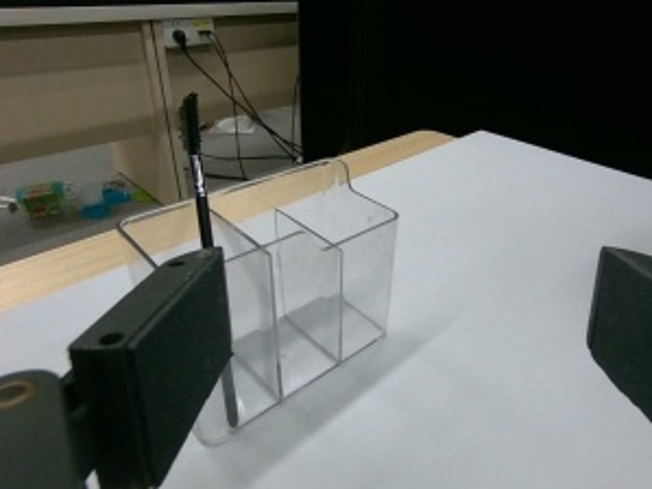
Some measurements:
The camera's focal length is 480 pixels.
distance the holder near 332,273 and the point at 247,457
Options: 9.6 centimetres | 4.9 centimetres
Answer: 9.6 centimetres
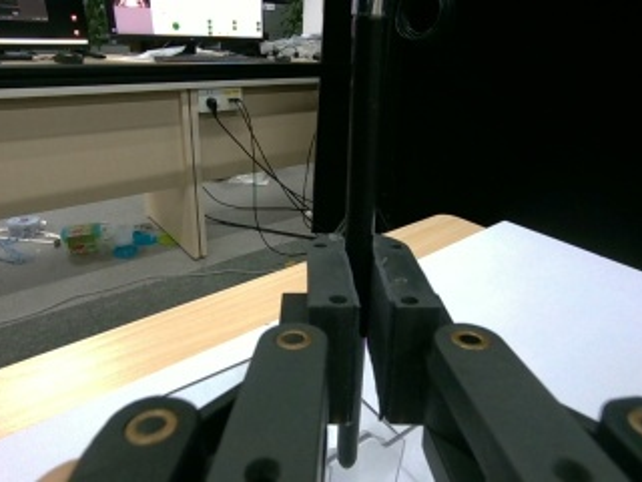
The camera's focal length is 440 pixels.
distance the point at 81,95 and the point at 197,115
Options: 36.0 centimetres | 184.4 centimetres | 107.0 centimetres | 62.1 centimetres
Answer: 36.0 centimetres
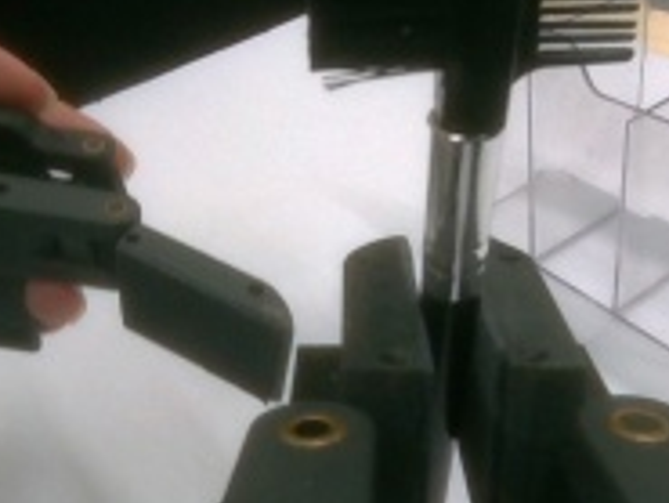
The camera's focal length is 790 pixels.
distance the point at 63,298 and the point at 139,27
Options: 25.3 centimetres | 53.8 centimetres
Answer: 53.8 centimetres
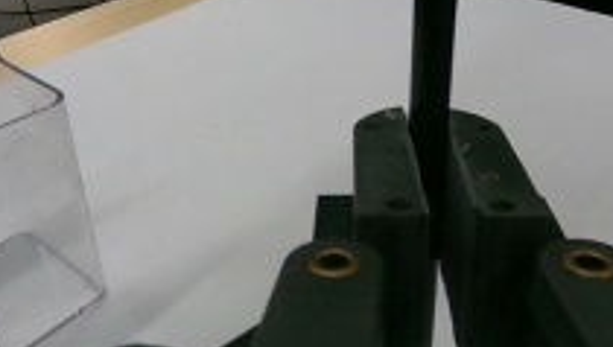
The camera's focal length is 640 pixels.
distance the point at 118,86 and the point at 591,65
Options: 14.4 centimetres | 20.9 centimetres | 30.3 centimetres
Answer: 30.3 centimetres
